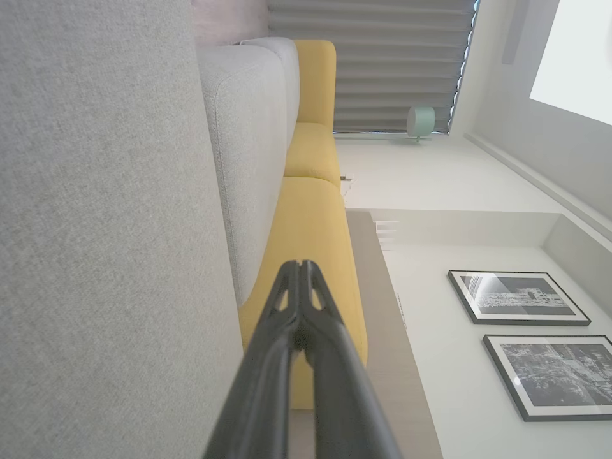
What's the distance from my viewpoint to the surface at x=609, y=44? Tell me briefly.
=> The surface at x=609, y=44 appears at a camera distance of 2.016 m.
What's the distance from my viewpoint to the surface at x=484, y=378? Tell me briefly.
=> The surface at x=484, y=378 appears at a camera distance of 1.311 m.
What's the distance from my viewpoint to the surface at x=589, y=397? Tell me briefly.
=> The surface at x=589, y=397 appears at a camera distance of 1.198 m.
What's the distance from my viewpoint to the surface at x=205, y=359? Tell me briefly.
=> The surface at x=205, y=359 appears at a camera distance of 0.338 m.
What's the distance from my viewpoint to the surface at x=226, y=273? Tell me briefly.
=> The surface at x=226, y=273 appears at a camera distance of 0.450 m.
What's the distance from my viewpoint to the surface at x=326, y=220? Tell me briefly.
=> The surface at x=326, y=220 appears at a camera distance of 1.315 m.
If I drew a straight line from the surface at x=205, y=359 to the surface at x=326, y=220, how long would it be? Tell me briefly.
=> The surface at x=205, y=359 and the surface at x=326, y=220 sit about 1.013 m from each other.
